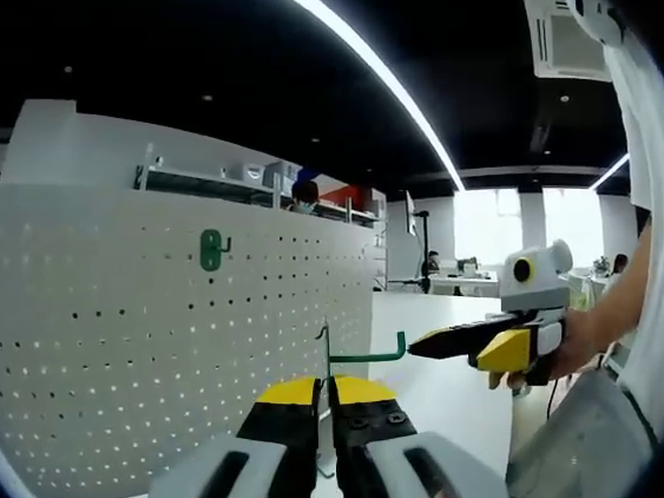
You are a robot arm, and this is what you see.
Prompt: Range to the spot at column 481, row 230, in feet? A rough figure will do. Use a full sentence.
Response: The spot at column 481, row 230 lies at roughly 15 ft from the camera.

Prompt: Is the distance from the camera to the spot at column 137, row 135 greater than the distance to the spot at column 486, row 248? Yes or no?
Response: no

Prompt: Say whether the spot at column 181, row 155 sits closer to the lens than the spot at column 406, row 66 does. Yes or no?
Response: no

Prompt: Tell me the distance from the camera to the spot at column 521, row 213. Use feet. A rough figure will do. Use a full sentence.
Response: The spot at column 521, row 213 sits 14 ft from the camera.

